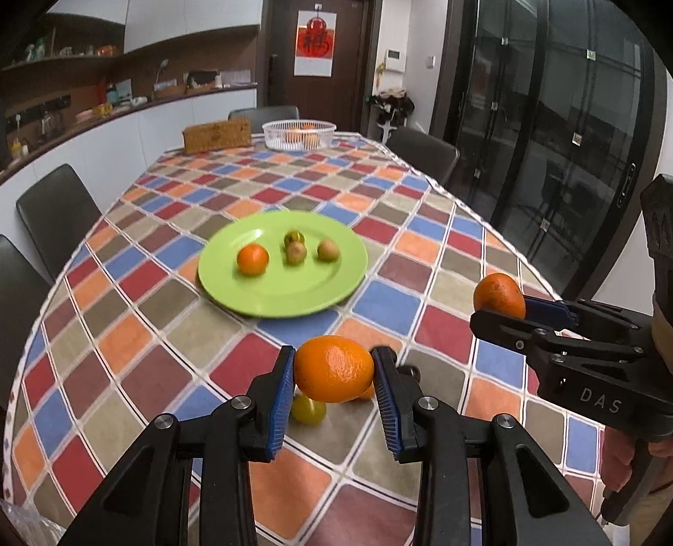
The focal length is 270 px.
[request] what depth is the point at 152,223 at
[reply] Around 42cm.
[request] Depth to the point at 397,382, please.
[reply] Around 9cm.
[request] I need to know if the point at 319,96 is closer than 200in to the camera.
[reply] Yes.
